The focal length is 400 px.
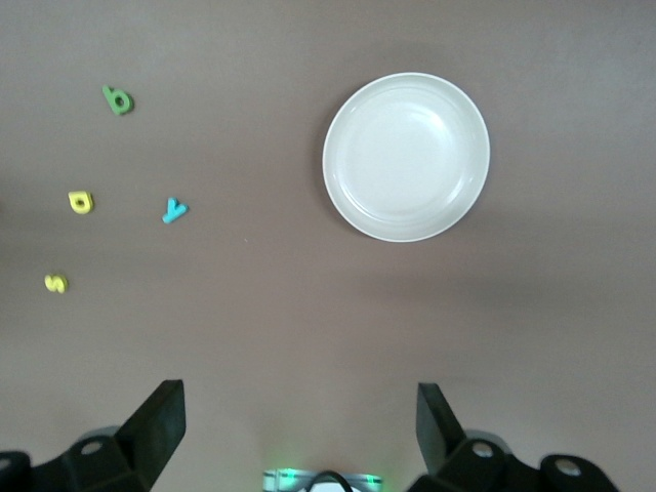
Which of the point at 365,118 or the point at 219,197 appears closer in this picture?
the point at 365,118

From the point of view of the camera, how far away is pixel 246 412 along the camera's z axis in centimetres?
61.7

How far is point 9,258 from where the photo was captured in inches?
20.84

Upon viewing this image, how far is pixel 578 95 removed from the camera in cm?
46.8

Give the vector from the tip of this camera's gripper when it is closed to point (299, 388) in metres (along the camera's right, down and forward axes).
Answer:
(-0.036, 0.155, 0.438)

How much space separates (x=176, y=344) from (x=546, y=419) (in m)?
0.582

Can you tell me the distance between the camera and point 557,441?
0.634 m

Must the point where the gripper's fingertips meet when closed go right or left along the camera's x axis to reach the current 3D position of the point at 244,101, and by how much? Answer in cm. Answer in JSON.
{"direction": "left", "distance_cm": 9.1}

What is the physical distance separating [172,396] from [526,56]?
0.503 metres

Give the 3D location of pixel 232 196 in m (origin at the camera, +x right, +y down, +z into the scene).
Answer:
(-0.125, -0.065, 0.505)

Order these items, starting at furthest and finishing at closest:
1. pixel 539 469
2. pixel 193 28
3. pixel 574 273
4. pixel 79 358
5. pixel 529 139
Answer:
pixel 79 358, pixel 574 273, pixel 529 139, pixel 193 28, pixel 539 469

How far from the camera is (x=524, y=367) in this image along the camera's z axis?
1.929 feet

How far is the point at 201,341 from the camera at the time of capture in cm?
57.5

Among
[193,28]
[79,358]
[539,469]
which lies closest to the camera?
[539,469]

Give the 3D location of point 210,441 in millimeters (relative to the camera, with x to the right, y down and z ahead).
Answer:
(-194, 313, 636)

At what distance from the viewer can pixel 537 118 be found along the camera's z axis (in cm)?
47.5

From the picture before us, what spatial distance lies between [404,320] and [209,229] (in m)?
0.295

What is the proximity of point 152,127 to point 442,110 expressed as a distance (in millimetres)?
346

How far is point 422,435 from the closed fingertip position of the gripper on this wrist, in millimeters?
51

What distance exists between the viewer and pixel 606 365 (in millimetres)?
586

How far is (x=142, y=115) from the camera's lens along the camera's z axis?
471 mm

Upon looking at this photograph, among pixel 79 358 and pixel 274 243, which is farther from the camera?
pixel 79 358

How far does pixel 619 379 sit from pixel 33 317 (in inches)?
34.14

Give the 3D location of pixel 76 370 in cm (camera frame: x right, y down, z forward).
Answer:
(-38.2, 18.5, 59.0)

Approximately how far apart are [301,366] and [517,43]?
0.503 metres

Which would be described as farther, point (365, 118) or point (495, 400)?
point (495, 400)

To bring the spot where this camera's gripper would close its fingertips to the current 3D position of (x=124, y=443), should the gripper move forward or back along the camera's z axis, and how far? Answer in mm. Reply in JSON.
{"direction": "back", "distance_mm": 51}
